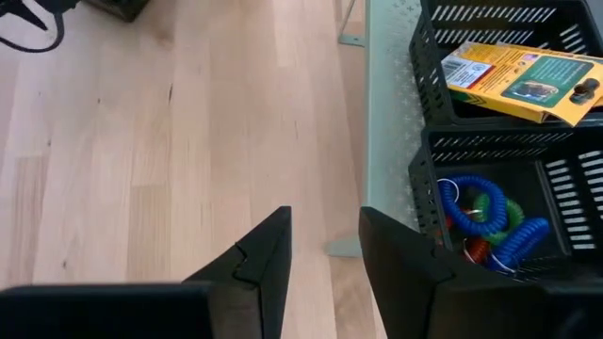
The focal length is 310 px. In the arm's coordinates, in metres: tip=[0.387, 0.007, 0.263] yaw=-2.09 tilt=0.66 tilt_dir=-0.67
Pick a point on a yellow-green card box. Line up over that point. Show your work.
Yellow-green card box: pixel (516, 77)
Where the gripper would land: (282, 249)
Gap right in the picture ≈ 0.165 m
Gap up in the picture ≈ 0.122 m
Picture right, in the arm's axes = (cos(yaw), sin(yaw)) = (cos(-2.09), sin(-2.09)) = (-0.496, -0.868)
Picture up, in the arm's axes = (-sin(yaw), cos(yaw)) = (0.868, -0.496)
Move = gap right · picture right + gap up · picture up = 0.165 · (-0.496, -0.868) + 0.122 · (0.868, -0.496) = (0.024, -0.204) m
Goal = tip + move = (0.387, 0.007) + (0.024, -0.204) = (0.411, -0.197) m
Distance to move = √(0.024² + (-0.204)²) = 0.205 m
Lined up before the move (within 0.02 m)? 0.205 ≥ 0.02, so no
